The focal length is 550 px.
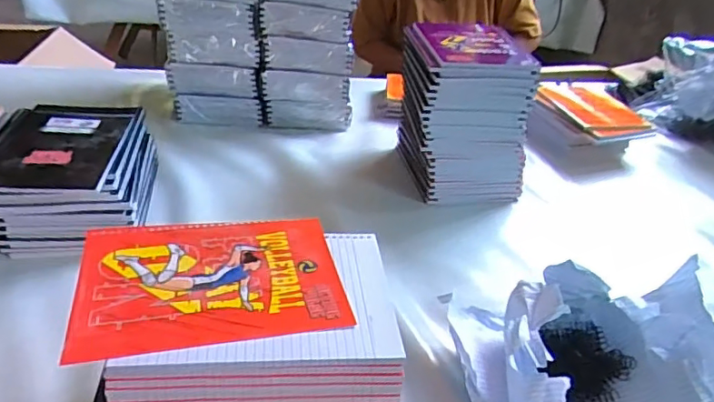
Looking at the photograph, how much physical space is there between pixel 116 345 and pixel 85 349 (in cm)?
1.9

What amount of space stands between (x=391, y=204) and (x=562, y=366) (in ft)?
1.253

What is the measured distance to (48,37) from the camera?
61.57 inches

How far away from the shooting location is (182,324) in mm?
396

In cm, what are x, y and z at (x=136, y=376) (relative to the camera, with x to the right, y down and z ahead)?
(-14.7, 11.7, 37.0)

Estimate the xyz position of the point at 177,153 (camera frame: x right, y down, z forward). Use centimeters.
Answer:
(-30.8, -8.2, 95.3)

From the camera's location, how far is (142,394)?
14.79 inches

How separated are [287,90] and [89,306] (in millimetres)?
723

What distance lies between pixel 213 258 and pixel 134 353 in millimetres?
113

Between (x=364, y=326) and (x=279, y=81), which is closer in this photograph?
(x=364, y=326)

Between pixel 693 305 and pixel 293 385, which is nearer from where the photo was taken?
pixel 293 385

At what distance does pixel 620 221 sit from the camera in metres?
0.990

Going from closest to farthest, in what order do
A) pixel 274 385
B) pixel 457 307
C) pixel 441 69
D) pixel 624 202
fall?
pixel 274 385, pixel 457 307, pixel 441 69, pixel 624 202

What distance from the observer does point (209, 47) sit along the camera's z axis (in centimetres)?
102.3

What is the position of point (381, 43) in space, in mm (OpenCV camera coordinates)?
(72, -473, 1665)

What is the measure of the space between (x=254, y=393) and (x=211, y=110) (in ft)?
2.569

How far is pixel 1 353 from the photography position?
57.2 centimetres

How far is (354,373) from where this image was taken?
0.386 metres

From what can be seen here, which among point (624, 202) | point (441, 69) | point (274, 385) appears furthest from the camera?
point (624, 202)

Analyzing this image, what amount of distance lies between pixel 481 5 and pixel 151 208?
3.870 feet

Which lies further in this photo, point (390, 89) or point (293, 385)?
point (390, 89)

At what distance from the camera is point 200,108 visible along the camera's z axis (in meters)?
1.071

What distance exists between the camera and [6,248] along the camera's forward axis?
0.703 metres
